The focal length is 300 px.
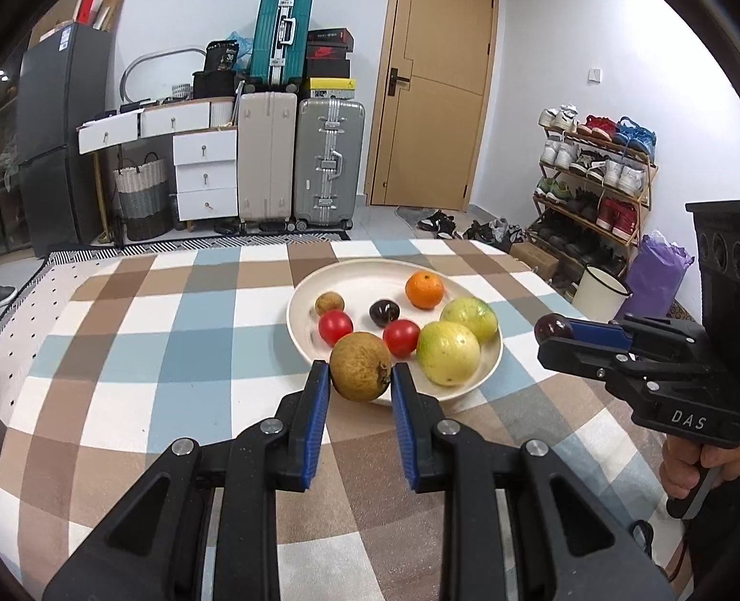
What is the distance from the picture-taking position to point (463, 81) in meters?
2.04

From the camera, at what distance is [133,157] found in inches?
56.36

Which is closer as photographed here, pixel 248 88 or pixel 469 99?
pixel 248 88

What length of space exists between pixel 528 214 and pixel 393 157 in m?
1.25

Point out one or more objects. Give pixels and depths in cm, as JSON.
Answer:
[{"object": "small brown fruit", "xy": [328, 303], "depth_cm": 32.3}, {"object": "white plate", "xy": [397, 273], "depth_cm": 41.9}, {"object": "shoe rack", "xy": [594, 179], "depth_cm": 123.5}, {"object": "closed wooden door", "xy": [436, 98], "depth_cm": 209.5}, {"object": "table", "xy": [176, 338], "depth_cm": 28.0}]

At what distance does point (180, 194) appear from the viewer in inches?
60.73

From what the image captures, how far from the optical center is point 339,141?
1.61m

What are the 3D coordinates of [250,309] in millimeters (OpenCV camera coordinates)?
(-146, 11, 341)

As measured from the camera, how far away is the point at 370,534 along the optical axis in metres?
0.16

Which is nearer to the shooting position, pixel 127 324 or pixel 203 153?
pixel 127 324

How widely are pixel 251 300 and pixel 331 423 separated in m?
0.20

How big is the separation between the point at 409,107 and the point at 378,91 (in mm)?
305

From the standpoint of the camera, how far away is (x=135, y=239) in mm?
1532

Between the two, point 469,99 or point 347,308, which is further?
point 469,99

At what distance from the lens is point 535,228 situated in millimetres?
1834

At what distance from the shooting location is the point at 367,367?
11.9 centimetres

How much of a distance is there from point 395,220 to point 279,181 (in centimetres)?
99.8

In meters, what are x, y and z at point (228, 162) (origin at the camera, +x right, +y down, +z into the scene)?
(-0.869, -0.850, 1.525)
